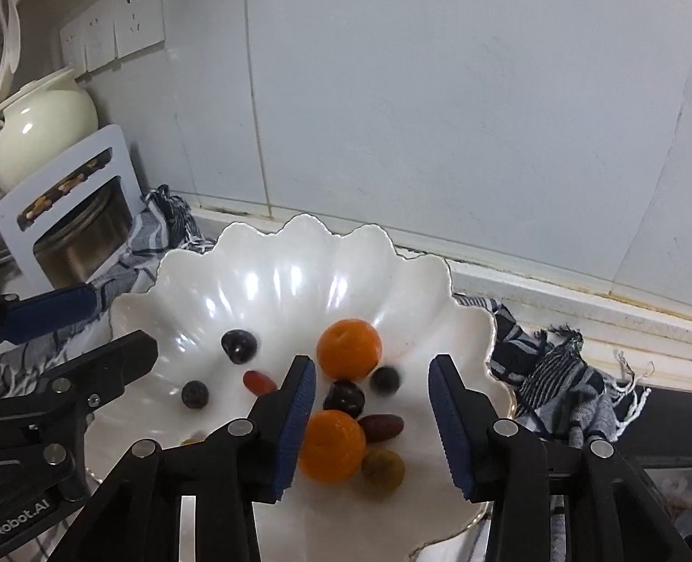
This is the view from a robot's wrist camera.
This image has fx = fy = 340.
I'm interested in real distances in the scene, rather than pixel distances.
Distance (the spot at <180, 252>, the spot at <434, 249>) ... 22.3 cm
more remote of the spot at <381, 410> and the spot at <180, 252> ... the spot at <180, 252>
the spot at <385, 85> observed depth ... 21.2 cm
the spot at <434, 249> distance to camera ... 29.3 cm
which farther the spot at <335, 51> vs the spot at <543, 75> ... the spot at <335, 51>
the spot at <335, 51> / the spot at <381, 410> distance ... 26.2 cm
